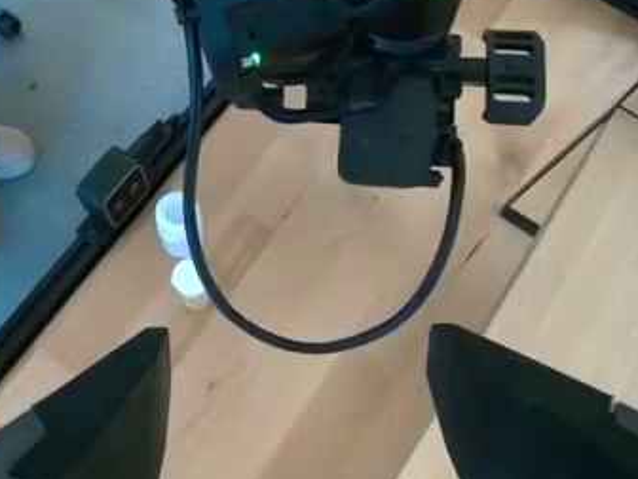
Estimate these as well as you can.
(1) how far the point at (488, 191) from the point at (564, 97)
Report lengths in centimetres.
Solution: 12.0 cm.
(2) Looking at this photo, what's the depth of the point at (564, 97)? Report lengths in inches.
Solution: 22.5 in.
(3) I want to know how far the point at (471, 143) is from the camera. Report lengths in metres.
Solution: 0.544 m.
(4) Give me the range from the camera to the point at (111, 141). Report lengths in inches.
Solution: 53.3 in.
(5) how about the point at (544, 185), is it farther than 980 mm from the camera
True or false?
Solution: False.
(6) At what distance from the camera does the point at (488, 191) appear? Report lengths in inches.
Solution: 20.9 in.
